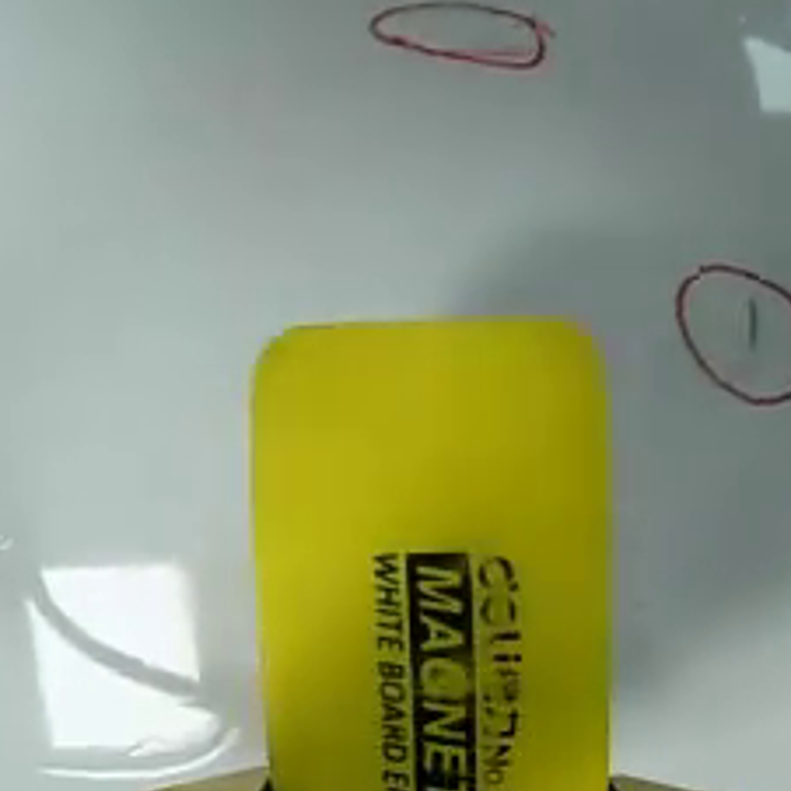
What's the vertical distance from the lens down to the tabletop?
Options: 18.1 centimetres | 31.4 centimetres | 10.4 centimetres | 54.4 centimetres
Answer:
18.1 centimetres
